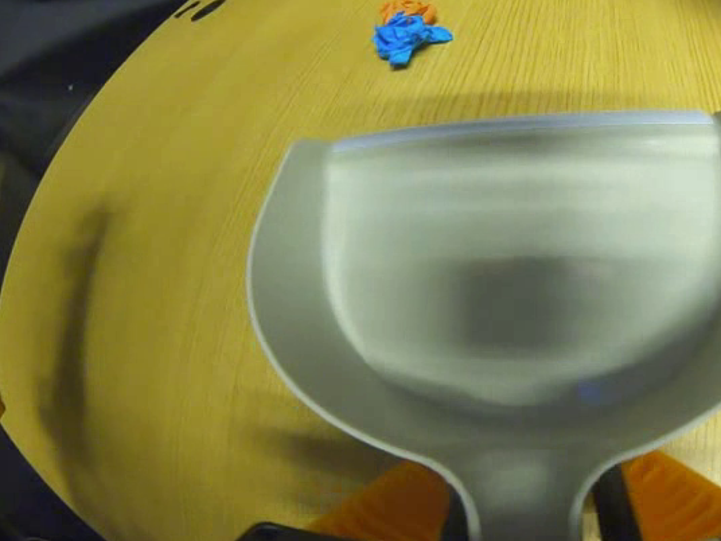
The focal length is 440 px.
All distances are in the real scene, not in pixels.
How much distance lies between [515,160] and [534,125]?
0.061 feet

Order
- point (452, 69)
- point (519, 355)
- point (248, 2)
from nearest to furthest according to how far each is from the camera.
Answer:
1. point (519, 355)
2. point (452, 69)
3. point (248, 2)

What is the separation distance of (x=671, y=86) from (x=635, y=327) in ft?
0.471

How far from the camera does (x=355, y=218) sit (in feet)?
0.625

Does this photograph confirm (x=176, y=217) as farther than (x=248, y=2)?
No

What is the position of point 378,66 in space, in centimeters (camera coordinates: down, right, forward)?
(-13.6, 0.1, 23.4)

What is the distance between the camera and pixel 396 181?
187 mm

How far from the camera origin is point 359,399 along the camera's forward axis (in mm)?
145

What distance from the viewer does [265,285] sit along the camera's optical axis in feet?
0.537

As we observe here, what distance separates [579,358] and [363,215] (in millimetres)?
112

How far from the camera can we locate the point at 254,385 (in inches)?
7.15

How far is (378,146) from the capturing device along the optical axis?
187 millimetres

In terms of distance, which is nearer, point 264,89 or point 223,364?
point 223,364

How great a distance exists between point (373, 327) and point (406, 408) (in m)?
0.040

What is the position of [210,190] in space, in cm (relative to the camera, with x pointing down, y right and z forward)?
(-5.0, -9.4, 24.5)

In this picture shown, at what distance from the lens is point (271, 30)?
1.038 feet

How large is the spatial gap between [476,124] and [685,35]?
0.155m

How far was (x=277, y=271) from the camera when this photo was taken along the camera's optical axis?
0.171m

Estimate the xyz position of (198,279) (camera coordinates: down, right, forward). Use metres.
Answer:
(0.006, -0.089, 0.220)

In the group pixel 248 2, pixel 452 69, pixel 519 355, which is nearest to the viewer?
pixel 519 355

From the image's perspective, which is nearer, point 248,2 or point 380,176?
point 380,176

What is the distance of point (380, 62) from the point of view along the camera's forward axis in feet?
0.772

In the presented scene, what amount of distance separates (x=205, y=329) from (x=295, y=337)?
0.073 m
